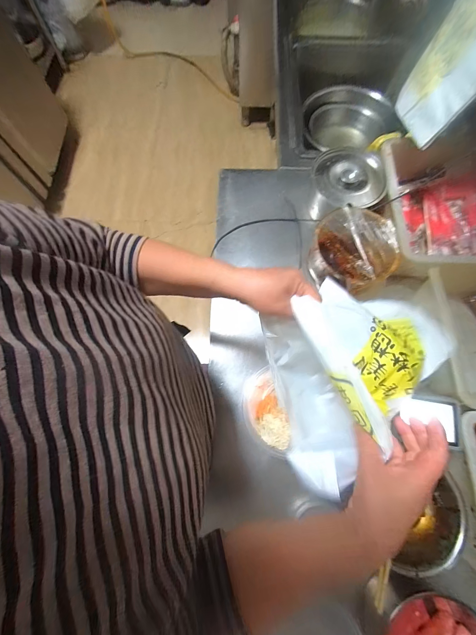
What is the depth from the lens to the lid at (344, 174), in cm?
59.2
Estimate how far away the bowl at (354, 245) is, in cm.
55.2
